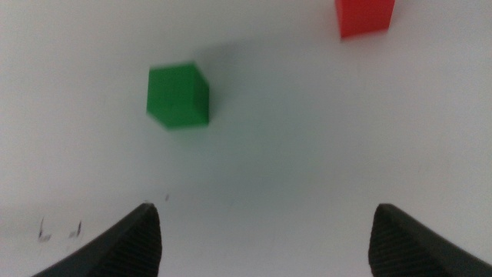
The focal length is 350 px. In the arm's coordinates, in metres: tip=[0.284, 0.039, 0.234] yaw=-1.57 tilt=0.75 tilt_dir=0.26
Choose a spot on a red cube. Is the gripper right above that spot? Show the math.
Red cube: pixel (364, 15)
Where the gripper would land: (311, 258)
Error right in the picture ≈ 0.071 m
Error up in the picture ≈ 0.232 m
Picture right, in the arm's axes = (cos(yaw), sin(yaw)) = (cos(-1.57), sin(-1.57)) = (0.001, -1.000)
Picture up, in the arm's axes = (-sin(yaw), cos(yaw)) = (1.000, 0.001)
Move = error right × picture right + error up × picture up = 0.071 × (0.001, -1.000) + 0.232 × (1.000, 0.001) = (0.232, -0.071) m
New position = tip + move = (0.284, 0.039) + (0.232, -0.071) = (0.516, -0.032) m
Length of the move = √(0.232² + (-0.071)²) = 0.243 m
Lined up (within 0.02 m)? 0.243 ≥ 0.02, so no
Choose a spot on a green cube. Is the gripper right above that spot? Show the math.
Green cube: pixel (178, 85)
Where the gripper would land: (311, 258)
Error right in the picture ≈ -0.116 m
Error up in the picture ≈ 0.160 m
Picture right, in the arm's axes = (cos(yaw), sin(yaw)) = (cos(-1.57), sin(-1.57)) = (0.001, -1.000)
Picture up, in the arm's axes = (-sin(yaw), cos(yaw)) = (1.000, 0.001)
Move = error right × picture right + error up × picture up = -0.116 × (0.001, -1.000) + 0.160 × (1.000, 0.001) = (0.160, 0.116) m
New position = tip + move = (0.284, 0.039) + (0.160, 0.116) = (0.444, 0.155) m
Length of the move = √(0.160² + 0.116²) = 0.198 m
Lined up (within 0.02 m)? 0.198 ≥ 0.02, so no
